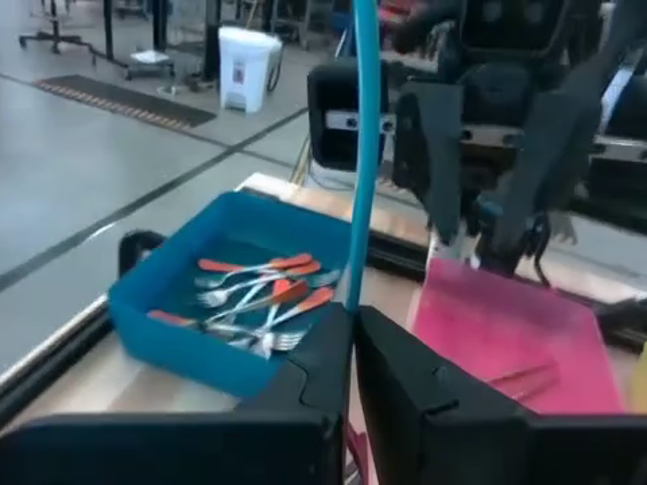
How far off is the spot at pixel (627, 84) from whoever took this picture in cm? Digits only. 19.6
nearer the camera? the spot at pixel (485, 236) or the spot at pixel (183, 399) spot at pixel (183, 399)
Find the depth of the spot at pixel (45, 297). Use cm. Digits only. 158.9
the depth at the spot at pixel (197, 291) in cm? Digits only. 47.9
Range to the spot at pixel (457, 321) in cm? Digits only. 53.2
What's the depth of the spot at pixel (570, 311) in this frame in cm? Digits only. 50.1
